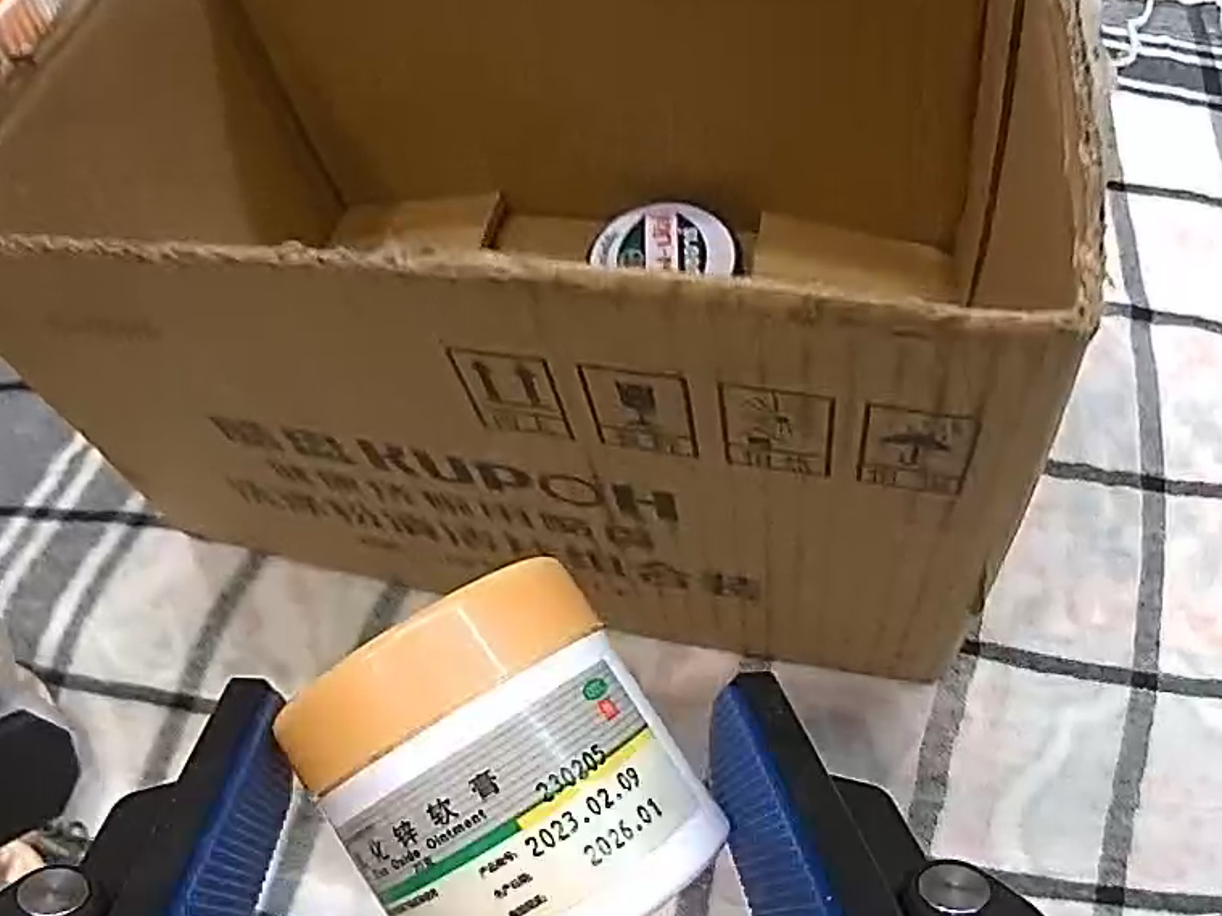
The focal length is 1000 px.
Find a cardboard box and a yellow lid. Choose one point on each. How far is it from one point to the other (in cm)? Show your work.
Cardboard box: at (280, 218), depth ≈ 33.1 cm
Yellow lid: at (512, 617), depth ≈ 10.1 cm
Gap across the image ≈ 12.2 cm
Depth gap = 33.1 - 10.1 = 23.0 cm
Total distance = √(gap across the image² + depth gap²) = √(12.2² + 23.0²) = 26.0 cm
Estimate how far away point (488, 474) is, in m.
0.191
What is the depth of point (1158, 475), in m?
0.240
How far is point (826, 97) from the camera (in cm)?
25.5
